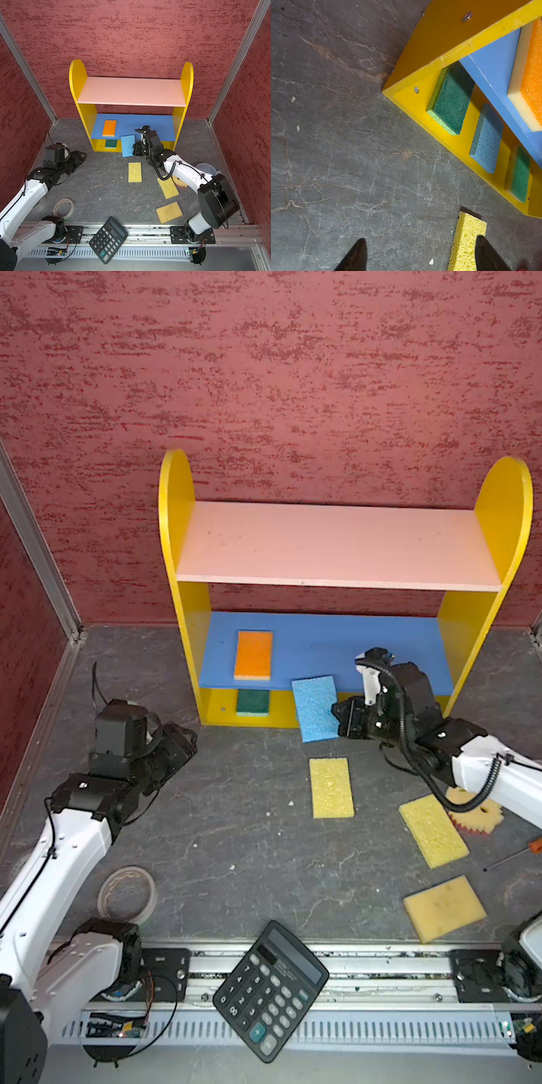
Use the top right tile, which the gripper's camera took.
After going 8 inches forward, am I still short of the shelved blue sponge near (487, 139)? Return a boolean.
True
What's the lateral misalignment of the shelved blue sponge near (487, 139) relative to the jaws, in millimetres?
Right by 141 millimetres
